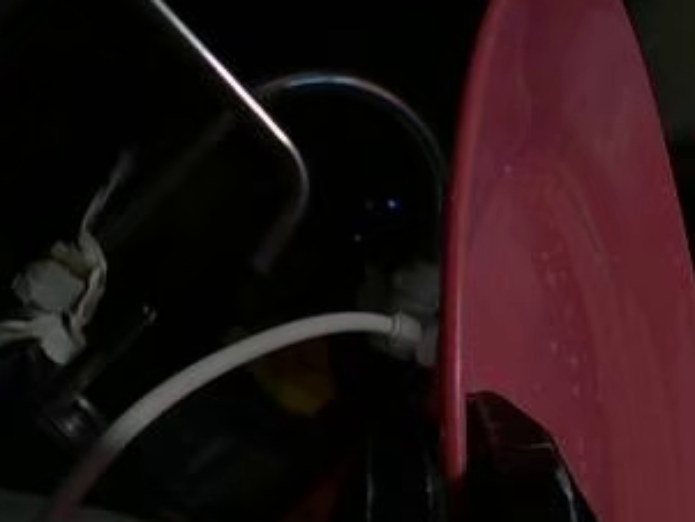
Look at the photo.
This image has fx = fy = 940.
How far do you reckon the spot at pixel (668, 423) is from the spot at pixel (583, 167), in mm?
76 mm

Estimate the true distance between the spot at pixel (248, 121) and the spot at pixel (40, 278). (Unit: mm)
180 mm

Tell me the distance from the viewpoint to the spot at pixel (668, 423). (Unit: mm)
239 mm

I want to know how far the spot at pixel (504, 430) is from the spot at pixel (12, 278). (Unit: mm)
449 mm

